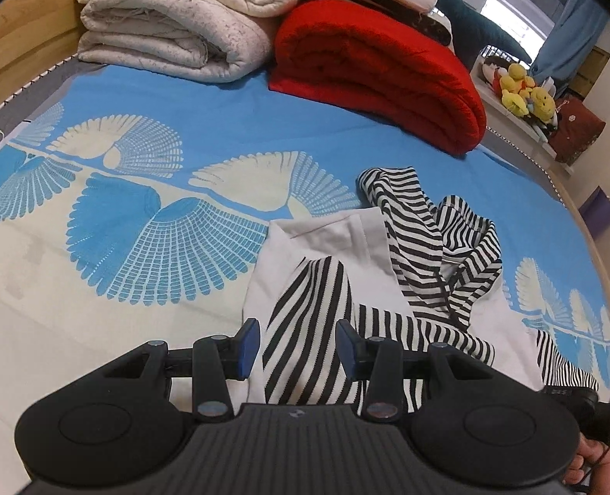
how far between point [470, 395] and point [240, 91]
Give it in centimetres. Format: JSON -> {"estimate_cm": 63.7}
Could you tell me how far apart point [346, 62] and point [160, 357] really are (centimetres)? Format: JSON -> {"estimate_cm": 63.1}
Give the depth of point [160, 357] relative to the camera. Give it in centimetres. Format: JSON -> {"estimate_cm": 7.9}
